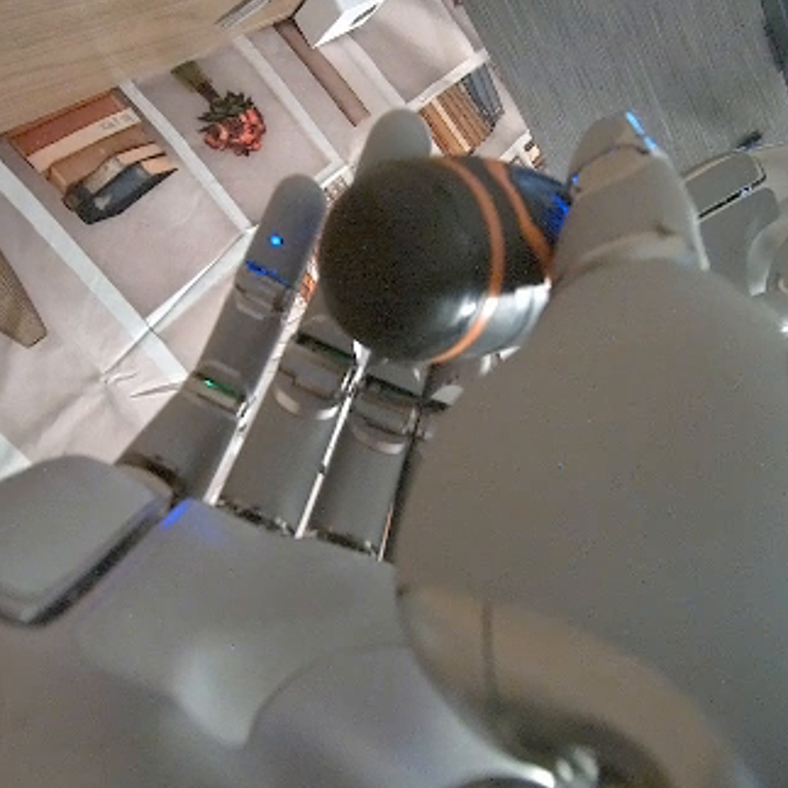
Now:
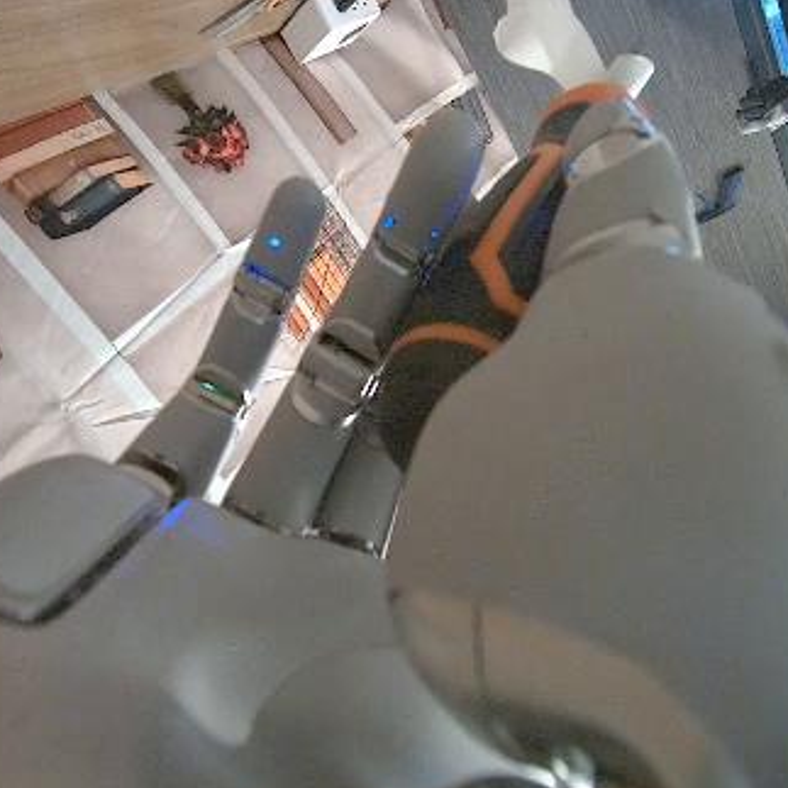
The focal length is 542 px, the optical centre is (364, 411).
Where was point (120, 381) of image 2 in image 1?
[153, 356]
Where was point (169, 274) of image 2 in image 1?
[195, 254]
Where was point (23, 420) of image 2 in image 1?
[68, 391]
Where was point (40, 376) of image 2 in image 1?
[81, 351]
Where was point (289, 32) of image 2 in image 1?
[301, 17]
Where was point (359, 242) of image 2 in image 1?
hidden
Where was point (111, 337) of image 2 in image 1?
[143, 315]
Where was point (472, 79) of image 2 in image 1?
[482, 55]
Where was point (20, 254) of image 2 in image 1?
[60, 239]
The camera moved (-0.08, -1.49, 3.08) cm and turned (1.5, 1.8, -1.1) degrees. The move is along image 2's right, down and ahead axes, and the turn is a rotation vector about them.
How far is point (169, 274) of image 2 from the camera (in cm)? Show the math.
Match in image 1: (195, 254)
Lens distortion: small, but non-square pixels can throw off triangulation
Depth ≈ 53.0 cm
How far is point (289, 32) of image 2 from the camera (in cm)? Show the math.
Match in image 1: (301, 17)
Lens distortion: small, but non-square pixels can throw off triangulation
Depth ≈ 71.2 cm
